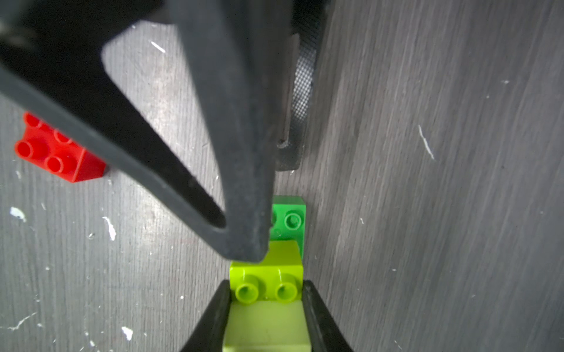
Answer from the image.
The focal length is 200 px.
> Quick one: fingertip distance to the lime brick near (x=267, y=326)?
0.020m
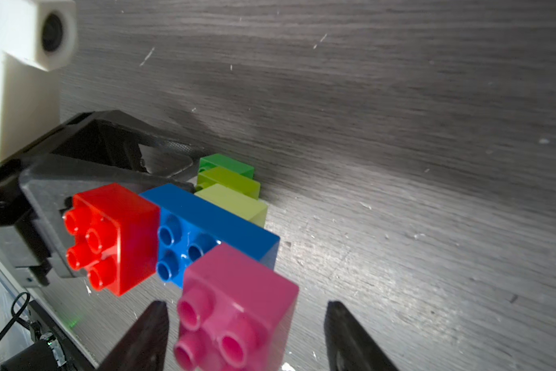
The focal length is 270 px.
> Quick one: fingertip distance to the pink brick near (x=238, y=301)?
0.023m
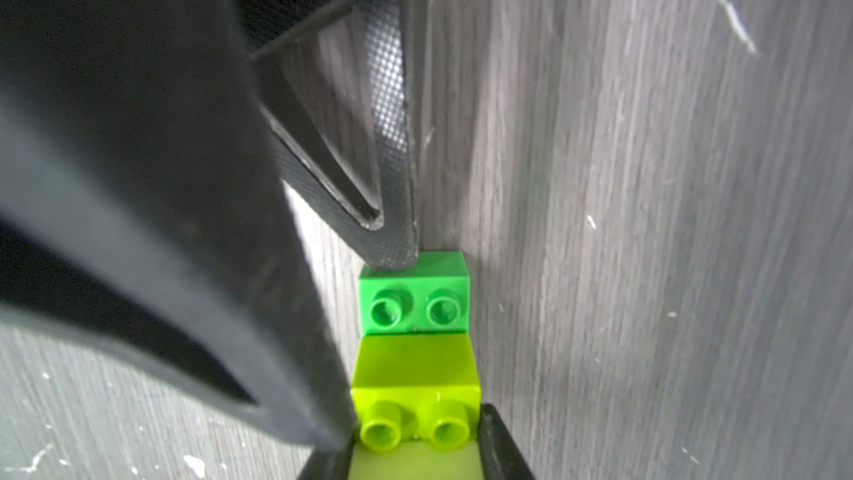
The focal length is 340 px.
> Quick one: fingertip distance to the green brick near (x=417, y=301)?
0.031m
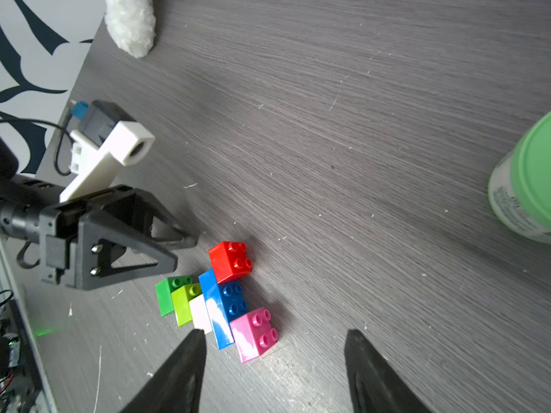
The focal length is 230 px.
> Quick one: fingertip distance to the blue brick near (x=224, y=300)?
0.128m
